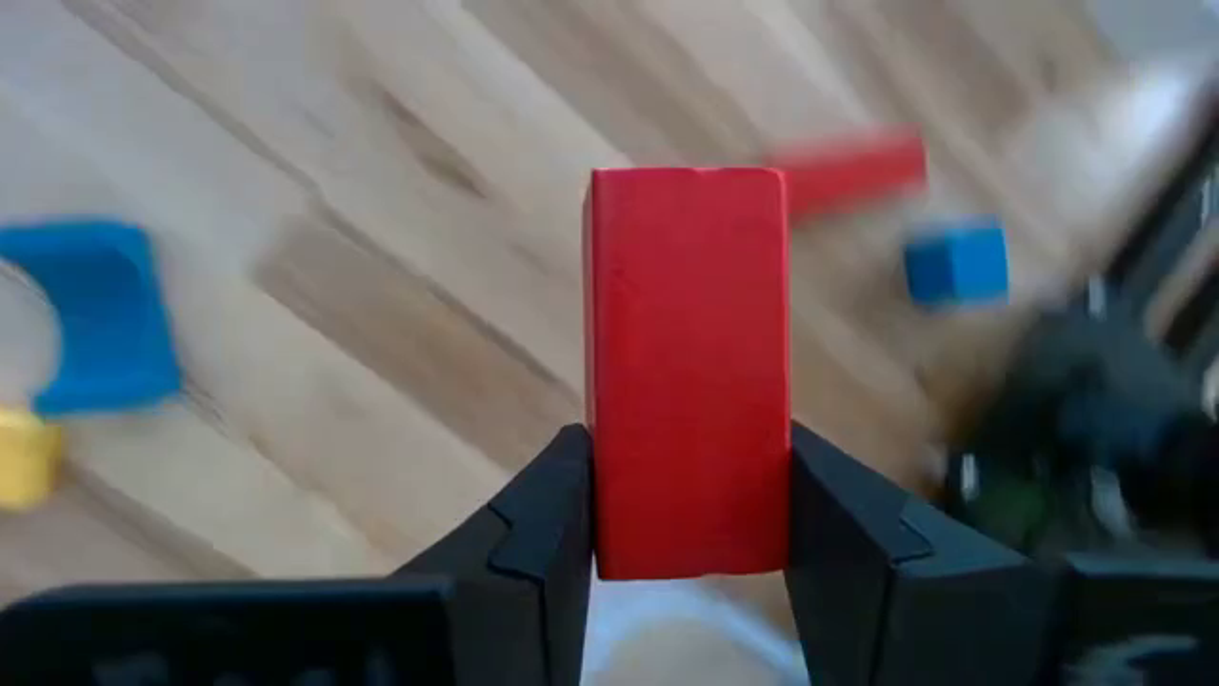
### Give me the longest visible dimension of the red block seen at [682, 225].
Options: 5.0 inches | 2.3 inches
2.3 inches

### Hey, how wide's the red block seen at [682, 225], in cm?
2.9 centimeters

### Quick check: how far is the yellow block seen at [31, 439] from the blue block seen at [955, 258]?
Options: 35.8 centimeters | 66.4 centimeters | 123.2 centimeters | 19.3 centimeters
35.8 centimeters

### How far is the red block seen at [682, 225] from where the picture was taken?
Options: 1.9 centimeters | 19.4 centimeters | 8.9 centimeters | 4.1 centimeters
8.9 centimeters

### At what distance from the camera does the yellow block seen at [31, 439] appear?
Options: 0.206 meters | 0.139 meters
0.206 meters

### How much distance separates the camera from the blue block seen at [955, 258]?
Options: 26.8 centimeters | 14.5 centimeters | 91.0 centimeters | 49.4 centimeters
26.8 centimeters

